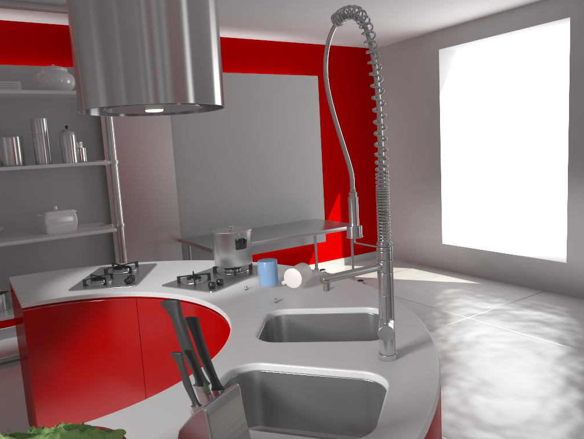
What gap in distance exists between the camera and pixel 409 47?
577 centimetres

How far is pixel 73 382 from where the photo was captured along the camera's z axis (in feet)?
7.24

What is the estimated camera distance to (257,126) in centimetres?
512

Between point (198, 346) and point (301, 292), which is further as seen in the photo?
point (301, 292)

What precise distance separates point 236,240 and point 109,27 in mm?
1009

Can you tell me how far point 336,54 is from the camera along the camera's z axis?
594cm

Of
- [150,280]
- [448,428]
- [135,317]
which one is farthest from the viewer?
[448,428]

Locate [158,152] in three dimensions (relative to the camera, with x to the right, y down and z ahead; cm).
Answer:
(-118, -59, 452)

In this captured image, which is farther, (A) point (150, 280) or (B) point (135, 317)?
(A) point (150, 280)

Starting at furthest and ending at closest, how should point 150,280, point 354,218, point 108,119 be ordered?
point 108,119 → point 150,280 → point 354,218

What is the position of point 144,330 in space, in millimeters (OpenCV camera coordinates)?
(-631, 473, 2184)

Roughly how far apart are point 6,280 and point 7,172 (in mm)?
845

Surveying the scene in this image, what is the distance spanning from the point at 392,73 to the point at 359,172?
4.01 feet

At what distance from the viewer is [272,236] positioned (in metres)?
4.54

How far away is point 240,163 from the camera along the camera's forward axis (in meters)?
5.05

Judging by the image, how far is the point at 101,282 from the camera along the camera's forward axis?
2308mm

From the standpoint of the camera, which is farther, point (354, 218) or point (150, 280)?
point (150, 280)

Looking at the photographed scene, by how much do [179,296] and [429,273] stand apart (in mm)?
4070

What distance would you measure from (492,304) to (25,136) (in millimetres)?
4116

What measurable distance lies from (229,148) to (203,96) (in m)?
2.84

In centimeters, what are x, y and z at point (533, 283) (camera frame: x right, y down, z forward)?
(229, 61, 485)

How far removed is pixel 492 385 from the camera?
3.01 meters

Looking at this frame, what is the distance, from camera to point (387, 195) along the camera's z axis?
1.28 metres
